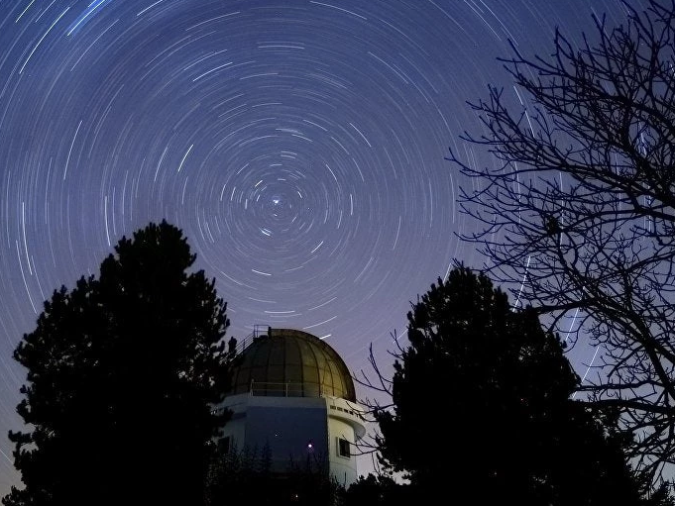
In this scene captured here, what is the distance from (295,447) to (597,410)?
17520 millimetres

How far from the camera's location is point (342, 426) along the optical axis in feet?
71.7

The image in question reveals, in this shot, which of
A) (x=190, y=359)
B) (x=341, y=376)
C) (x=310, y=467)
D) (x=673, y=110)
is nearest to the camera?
(x=673, y=110)

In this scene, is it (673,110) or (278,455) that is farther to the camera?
(278,455)

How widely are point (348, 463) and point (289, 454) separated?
10.5 feet

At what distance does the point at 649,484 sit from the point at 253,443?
60.8ft

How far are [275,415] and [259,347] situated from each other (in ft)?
17.4

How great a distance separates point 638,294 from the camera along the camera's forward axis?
13.7ft

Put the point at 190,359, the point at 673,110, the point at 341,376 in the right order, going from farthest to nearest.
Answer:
the point at 341,376, the point at 190,359, the point at 673,110

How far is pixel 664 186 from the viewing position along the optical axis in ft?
11.3

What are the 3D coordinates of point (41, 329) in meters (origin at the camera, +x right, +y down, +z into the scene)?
(-7.45, 1.93, 10.90)

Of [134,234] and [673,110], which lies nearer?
[673,110]

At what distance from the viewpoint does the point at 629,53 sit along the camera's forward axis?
3.62 meters

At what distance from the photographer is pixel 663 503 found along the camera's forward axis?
1069cm

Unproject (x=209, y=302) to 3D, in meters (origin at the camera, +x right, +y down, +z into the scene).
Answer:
(-3.67, 1.42, 12.86)

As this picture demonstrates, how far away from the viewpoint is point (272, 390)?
2239 cm

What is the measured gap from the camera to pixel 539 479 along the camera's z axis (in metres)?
11.4

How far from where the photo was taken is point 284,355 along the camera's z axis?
2438 centimetres

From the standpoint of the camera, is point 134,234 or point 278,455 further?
point 278,455

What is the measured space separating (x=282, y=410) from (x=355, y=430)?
14.0ft

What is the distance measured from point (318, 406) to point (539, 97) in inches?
758

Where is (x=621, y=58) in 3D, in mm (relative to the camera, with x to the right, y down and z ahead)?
(2040, -1410, 3643)

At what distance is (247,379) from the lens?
23194mm
